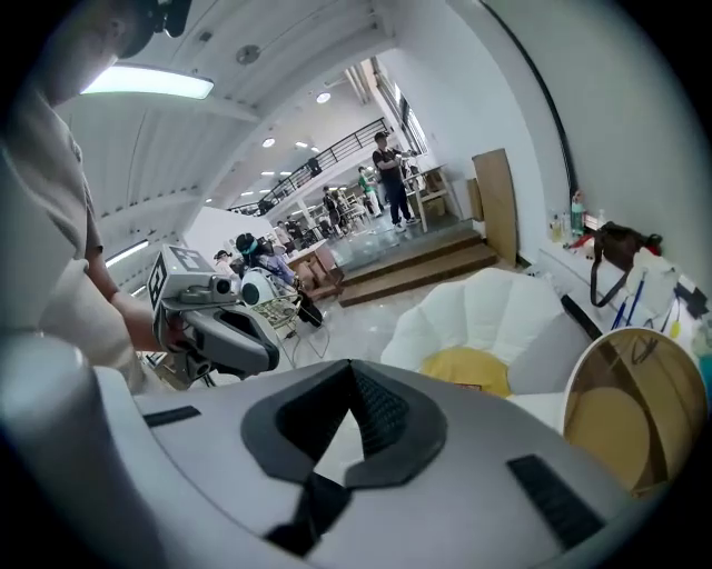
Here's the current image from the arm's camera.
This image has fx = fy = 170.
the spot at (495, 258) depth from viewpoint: 1.39 m.
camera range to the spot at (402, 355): 0.82 m.
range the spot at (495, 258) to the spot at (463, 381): 1.41 m.
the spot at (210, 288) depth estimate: 0.16 m.
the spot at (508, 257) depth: 1.24 m.
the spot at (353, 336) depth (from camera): 1.59 m.
